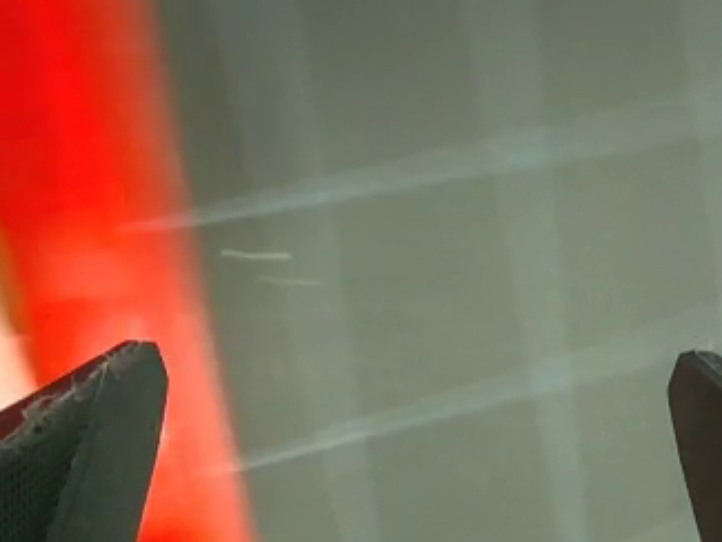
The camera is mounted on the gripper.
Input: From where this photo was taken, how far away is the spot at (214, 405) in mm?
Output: The spot at (214, 405) sits about 378 mm away.
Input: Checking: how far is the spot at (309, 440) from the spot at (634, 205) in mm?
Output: I'd say 187 mm.
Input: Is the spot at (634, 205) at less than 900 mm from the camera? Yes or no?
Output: yes
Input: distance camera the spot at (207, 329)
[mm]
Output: 371 mm or so.
